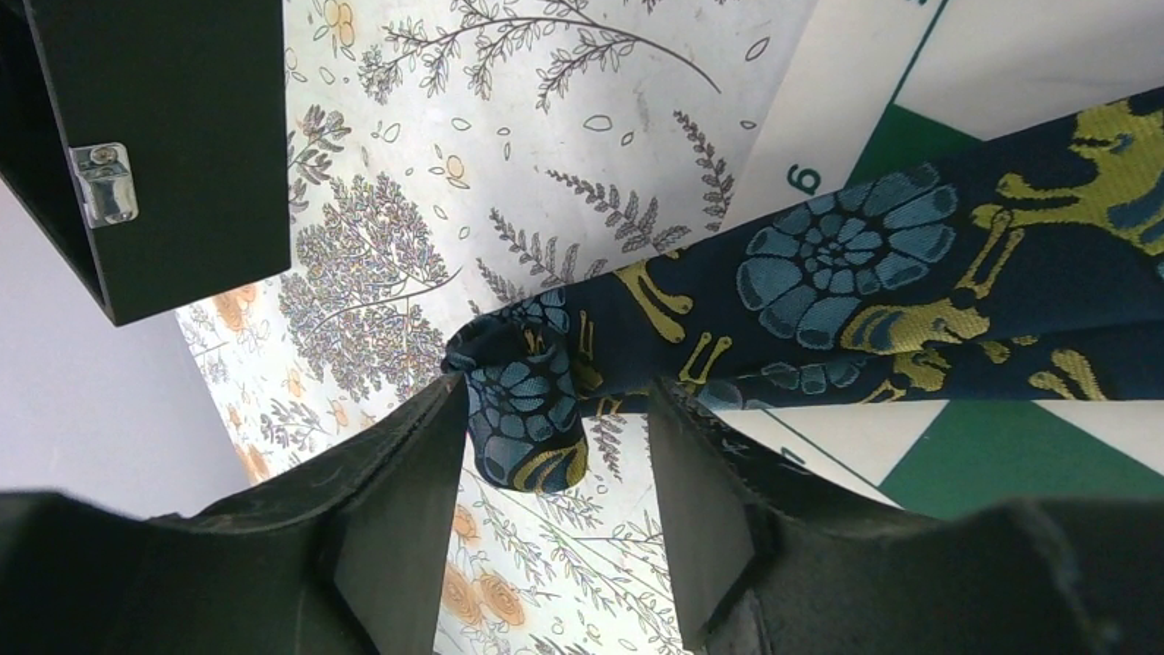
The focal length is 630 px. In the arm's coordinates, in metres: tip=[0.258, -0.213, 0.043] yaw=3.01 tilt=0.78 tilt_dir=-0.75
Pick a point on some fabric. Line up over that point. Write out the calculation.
Fabric: pixel (965, 280)
Where the gripper would land: (569, 377)
Offset right in the picture ≈ 0.073 m
Offset up in the picture ≈ 0.041 m
Picture right, in the arm's axes = (cos(yaw), sin(yaw)) = (cos(3.01), sin(3.01)) = (-0.991, 0.131)
Picture up, in the arm's axes = (-sin(yaw), cos(yaw)) = (-0.131, -0.991)
Move = offset right * picture right + offset up * picture up = 0.073 * (-0.991, 0.131) + 0.041 * (-0.131, -0.991) = (-0.078, -0.031) m
New position = tip + move = (0.258, -0.213) + (-0.078, -0.031) = (0.180, -0.244) m
Distance to move = sqrt((-0.078)^2 + (-0.031)^2) = 0.084 m
Lined up before moving (within 0.02 m)? 0.084 >= 0.02, so no
